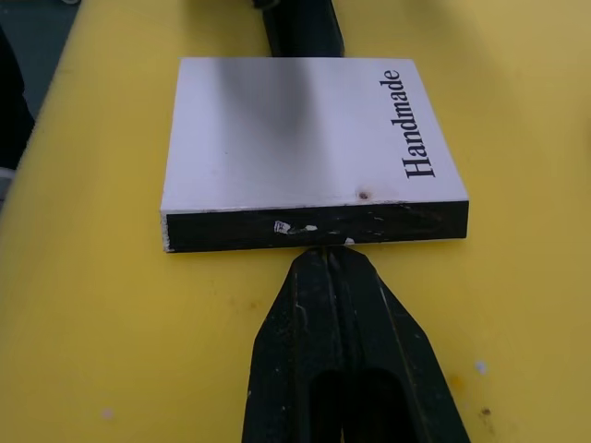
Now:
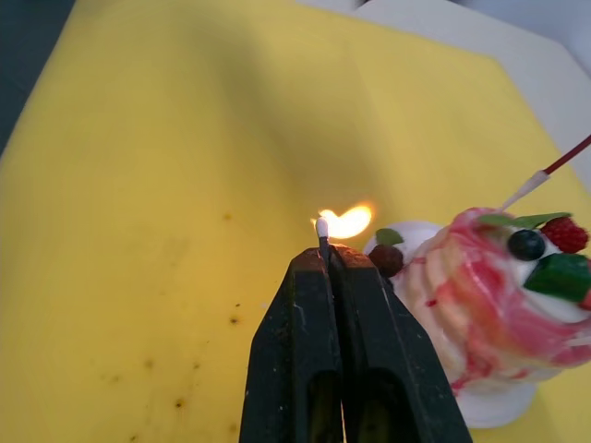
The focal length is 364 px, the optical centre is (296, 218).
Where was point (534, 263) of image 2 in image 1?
out of view
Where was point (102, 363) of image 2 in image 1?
[229, 284]
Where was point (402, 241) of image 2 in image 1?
out of view
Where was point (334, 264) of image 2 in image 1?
on the gripper
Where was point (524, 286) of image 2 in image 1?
out of view
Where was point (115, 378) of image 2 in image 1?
[253, 306]
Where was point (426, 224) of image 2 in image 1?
out of view
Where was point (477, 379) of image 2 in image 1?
out of view
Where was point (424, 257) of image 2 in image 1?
out of view
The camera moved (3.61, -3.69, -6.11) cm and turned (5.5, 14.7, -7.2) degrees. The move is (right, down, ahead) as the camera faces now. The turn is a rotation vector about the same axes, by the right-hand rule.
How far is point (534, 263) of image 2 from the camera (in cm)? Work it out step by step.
Match in image 1: out of view, so can't triangulate
Depth ≈ 15.3 cm
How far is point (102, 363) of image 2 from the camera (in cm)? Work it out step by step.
Match in image 1: (229, 284)
Lens distortion: small
With the camera's turn undone = (229, 284) rotated by (-5.5, -14.7, 7.2) degrees = (111, 312)
Parallax in y = 312 - 363 = -51 px
Pixels from centre = 312 - 218 = 94 px
Depth = (focal length × move down - pixels from centre × move ahead) / parallax = (364 × (-3.69) - 94 × (-6.11)) / (-51) = (-1343.16 - (-574.34)) / (-51) = -768.82 / (-51) = 15.1 cm
